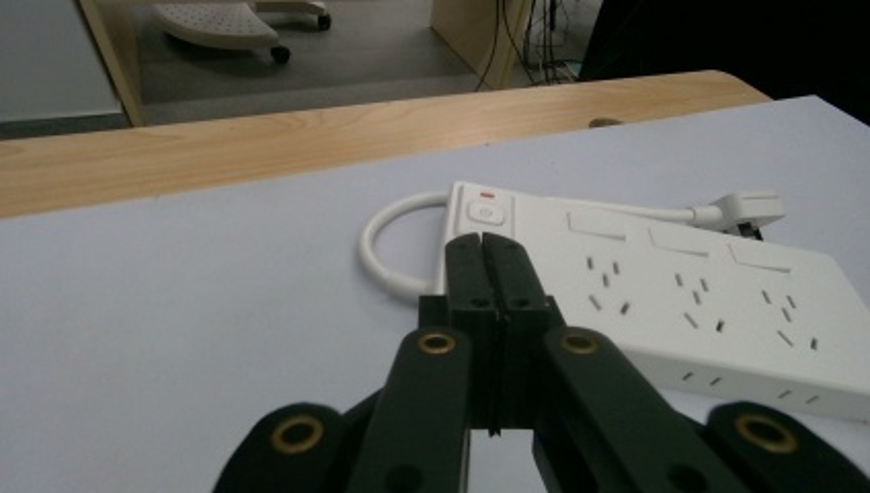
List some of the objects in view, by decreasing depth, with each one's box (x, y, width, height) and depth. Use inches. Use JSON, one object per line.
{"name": "white office chair base", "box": [154, 2, 176, 62], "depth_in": 60.5}
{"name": "white power strip", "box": [445, 183, 425, 238], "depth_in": 7.9}

